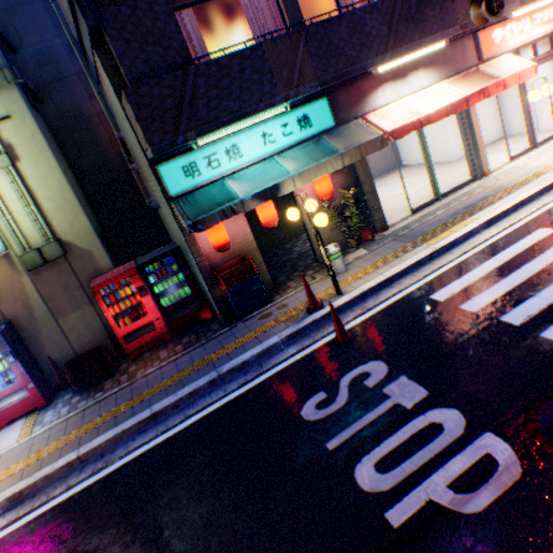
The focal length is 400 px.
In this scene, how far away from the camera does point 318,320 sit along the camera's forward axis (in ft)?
27.4

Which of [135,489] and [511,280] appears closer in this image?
[135,489]

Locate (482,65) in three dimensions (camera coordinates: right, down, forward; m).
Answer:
(5.70, -5.89, 10.75)

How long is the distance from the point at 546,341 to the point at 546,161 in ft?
27.0

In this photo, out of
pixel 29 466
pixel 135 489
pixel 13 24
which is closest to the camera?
pixel 135 489

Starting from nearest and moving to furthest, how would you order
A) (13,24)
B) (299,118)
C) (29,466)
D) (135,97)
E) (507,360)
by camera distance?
1. (507,360)
2. (135,97)
3. (29,466)
4. (299,118)
5. (13,24)

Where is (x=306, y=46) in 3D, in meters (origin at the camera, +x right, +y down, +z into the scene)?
(0.62, -4.74, 7.84)

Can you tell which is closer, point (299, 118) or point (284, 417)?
point (284, 417)

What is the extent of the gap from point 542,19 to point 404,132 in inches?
248

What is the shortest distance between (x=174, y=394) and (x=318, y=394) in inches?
114

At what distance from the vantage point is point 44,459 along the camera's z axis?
738 cm

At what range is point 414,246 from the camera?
381 inches

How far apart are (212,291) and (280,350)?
2365 mm

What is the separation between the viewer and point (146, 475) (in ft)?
20.7

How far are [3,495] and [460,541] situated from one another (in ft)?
23.3

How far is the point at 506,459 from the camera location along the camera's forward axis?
4.46 metres

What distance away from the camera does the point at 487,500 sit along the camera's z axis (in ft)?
13.7

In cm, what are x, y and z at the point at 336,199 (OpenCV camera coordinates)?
(164, -217, 1081)

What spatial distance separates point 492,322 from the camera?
6486 mm

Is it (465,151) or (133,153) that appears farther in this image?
(465,151)

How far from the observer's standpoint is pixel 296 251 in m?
12.8

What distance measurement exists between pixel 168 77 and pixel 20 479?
7.63 m

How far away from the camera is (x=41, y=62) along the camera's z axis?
10604 millimetres
